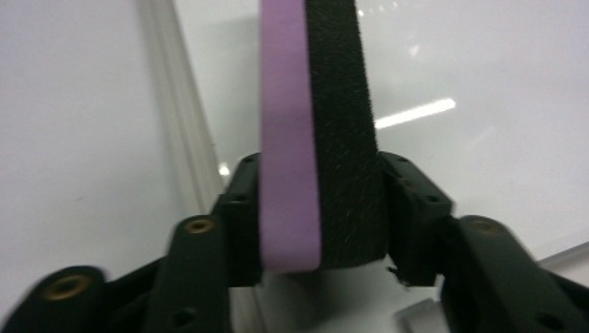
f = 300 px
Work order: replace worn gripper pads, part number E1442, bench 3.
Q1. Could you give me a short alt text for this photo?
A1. A black robotic gripper holds a purple and black block above a glossy white surface.

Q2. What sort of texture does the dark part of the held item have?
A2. Rough and fuzzy, like felt

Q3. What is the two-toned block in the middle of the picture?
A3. It looks like a foam whiteboard eraser.

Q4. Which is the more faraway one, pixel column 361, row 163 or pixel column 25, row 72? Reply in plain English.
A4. I think pixel column 25, row 72.

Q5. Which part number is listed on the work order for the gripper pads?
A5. E1442

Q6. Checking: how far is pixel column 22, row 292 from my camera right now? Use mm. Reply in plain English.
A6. It's roughly 121 mm from the lens.

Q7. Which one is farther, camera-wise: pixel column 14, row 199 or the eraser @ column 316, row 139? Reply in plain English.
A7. My answer is pixel column 14, row 199.

